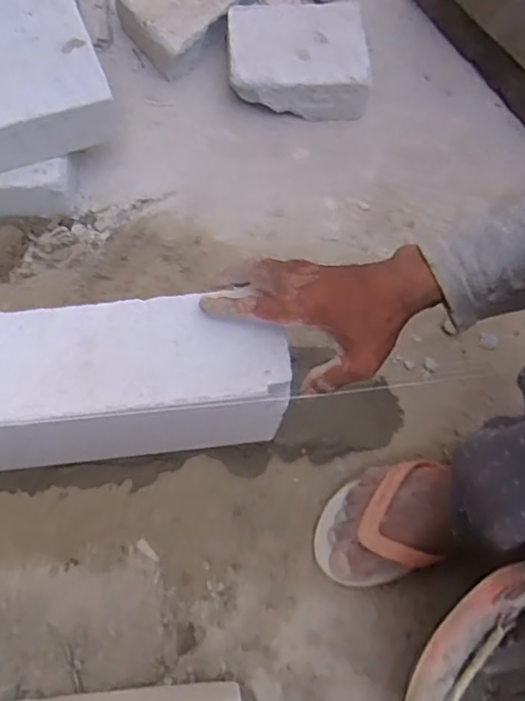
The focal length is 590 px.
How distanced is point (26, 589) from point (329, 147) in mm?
692

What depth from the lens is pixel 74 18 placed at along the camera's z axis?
737 mm

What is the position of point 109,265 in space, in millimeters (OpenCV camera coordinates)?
(-205, -115, 765)

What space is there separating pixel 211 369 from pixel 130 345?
0.236ft

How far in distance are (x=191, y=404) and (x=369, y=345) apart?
0.151m

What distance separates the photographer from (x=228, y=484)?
26.72 inches

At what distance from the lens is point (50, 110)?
67.1 centimetres

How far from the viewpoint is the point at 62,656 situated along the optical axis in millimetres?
605

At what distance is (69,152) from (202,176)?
0.620 feet

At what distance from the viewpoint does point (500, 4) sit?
0.806 m

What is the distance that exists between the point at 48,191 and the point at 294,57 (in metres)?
0.397

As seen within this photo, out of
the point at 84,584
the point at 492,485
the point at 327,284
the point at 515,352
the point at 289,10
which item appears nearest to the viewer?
the point at 492,485

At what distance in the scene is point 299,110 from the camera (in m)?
0.854

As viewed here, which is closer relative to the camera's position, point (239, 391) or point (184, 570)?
point (239, 391)

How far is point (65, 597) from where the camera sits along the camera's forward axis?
0.625 meters

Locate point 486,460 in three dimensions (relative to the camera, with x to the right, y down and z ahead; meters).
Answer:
(0.149, 0.071, 0.425)

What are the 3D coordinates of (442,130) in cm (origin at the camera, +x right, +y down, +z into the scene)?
(26.7, -33.4, 88.7)

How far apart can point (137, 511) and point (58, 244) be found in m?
0.354

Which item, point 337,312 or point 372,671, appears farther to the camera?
point 372,671

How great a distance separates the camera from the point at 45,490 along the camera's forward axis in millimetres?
666

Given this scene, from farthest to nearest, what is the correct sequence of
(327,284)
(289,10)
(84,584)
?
1. (289,10)
2. (84,584)
3. (327,284)

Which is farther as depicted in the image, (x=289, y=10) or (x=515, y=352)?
(x=289, y=10)

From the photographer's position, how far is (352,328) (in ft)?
1.547
